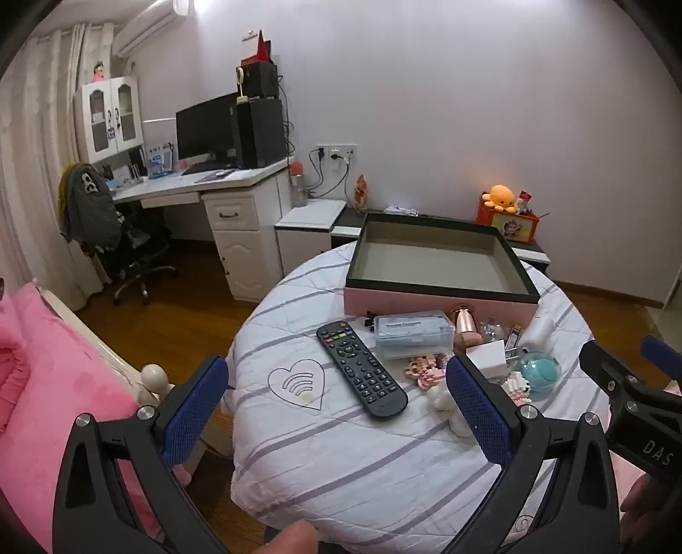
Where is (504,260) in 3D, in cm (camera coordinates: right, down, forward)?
(31.7, -3.8, 41.5)

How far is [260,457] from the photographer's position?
0.21 m

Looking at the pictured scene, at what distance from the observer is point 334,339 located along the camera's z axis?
31.7 centimetres

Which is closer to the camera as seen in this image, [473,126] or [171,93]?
[473,126]

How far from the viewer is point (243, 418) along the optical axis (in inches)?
9.58

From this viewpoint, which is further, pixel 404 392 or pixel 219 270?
pixel 219 270

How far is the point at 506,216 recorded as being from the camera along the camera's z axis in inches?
44.59

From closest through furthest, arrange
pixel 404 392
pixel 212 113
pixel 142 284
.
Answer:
pixel 404 392, pixel 212 113, pixel 142 284

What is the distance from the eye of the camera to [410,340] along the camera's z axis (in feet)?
0.89

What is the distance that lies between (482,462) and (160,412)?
0.870 feet

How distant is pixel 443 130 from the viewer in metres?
1.17

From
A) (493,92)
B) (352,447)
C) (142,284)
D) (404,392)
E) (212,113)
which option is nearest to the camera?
(352,447)

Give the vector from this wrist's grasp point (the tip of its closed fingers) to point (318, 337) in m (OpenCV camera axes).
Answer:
(-0.020, 0.037, 0.196)

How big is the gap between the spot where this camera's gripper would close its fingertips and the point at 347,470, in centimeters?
15.0

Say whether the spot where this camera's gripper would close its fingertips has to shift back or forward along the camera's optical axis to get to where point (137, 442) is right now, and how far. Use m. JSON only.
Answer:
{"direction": "back", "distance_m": 0.084}

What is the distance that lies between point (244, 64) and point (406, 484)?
1.61 meters

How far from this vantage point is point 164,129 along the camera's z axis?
5.030ft

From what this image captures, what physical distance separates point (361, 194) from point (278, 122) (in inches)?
24.71

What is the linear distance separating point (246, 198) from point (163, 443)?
1.19 metres

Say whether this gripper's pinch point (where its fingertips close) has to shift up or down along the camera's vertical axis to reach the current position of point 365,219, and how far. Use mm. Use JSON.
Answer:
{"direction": "up", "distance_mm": 153}

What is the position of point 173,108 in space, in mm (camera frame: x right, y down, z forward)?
(-1233, -1325, 1400)

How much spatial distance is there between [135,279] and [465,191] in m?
2.27

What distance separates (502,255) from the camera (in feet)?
1.40

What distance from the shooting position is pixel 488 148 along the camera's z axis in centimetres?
115.0

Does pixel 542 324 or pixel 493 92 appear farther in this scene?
pixel 493 92

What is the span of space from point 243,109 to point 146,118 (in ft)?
4.43

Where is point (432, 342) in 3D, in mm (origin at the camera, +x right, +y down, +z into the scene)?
(107, 68, 269)
